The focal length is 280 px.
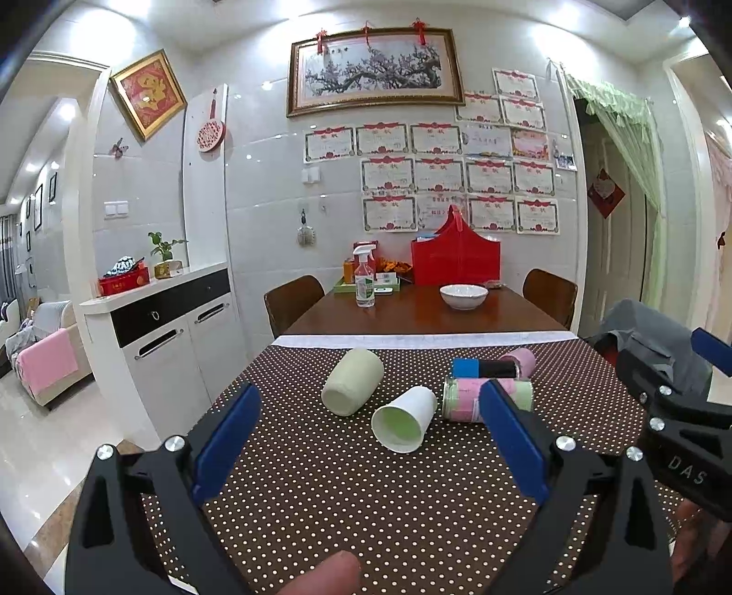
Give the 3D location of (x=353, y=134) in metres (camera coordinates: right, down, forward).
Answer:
(-0.050, -0.878, 1.289)

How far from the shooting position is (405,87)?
1.155m

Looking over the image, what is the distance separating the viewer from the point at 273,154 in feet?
4.502

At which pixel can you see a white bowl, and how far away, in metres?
[462,296], 0.859 metres

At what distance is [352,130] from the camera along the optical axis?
128.3 cm

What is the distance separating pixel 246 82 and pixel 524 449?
2042 mm

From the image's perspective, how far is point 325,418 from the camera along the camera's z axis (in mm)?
420

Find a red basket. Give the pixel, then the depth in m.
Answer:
(454, 258), 1.218 m

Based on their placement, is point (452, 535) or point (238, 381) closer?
point (452, 535)

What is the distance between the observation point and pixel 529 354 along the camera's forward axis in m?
0.452

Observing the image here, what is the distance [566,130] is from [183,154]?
7.772 ft

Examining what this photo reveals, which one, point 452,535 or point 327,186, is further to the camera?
point 327,186

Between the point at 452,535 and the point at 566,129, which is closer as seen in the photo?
the point at 452,535

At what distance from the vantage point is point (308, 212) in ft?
4.677

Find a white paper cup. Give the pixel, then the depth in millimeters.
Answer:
[404, 424], 351 millimeters

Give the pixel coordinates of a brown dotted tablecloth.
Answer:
(366, 493)

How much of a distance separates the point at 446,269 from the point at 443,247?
0.342 feet

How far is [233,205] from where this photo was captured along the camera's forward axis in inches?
57.93

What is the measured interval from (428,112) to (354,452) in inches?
59.16

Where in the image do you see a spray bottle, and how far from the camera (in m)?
[363, 283], 0.962 m

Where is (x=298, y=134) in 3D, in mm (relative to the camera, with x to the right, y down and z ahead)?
(-355, -920, 1325)

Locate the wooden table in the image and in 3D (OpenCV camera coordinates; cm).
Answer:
[422, 316], at (18.4, 4.4, 87.0)

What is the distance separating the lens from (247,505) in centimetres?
24.8
